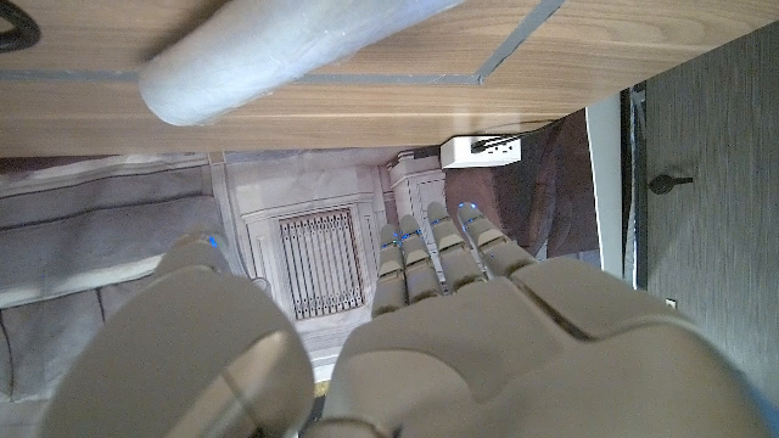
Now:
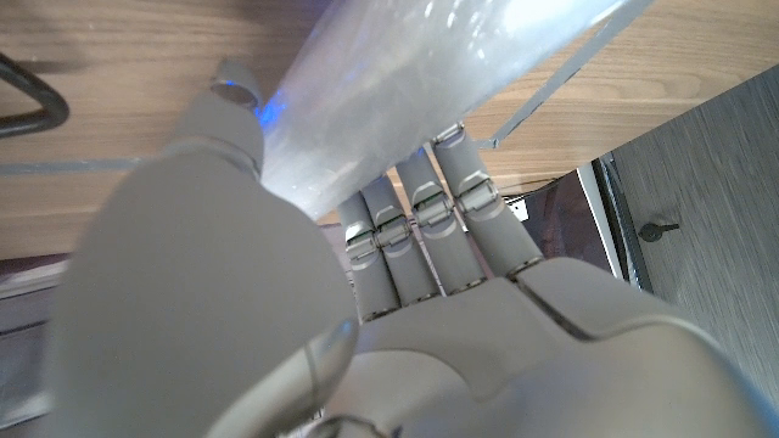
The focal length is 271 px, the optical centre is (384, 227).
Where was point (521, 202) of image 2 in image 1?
[516, 142]
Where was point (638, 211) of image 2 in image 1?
[655, 160]
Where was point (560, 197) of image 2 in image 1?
[562, 139]
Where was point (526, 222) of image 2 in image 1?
[518, 163]
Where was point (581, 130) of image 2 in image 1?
[573, 72]
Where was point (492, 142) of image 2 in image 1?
[476, 79]
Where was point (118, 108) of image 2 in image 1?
[89, 22]
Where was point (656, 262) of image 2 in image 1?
[658, 214]
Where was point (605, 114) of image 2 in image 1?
[598, 57]
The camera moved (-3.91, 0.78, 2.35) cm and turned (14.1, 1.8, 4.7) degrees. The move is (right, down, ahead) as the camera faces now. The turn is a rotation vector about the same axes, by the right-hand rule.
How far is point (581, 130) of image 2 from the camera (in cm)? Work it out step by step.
Match in image 1: (573, 72)
Lens distortion: small, but non-square pixels can throw off triangulation
Depth by eye ≈ 31.3 cm
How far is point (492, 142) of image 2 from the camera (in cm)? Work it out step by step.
Match in image 1: (476, 79)
Lens distortion: small, but non-square pixels can throw off triangulation
Depth by eye ≈ 30.3 cm
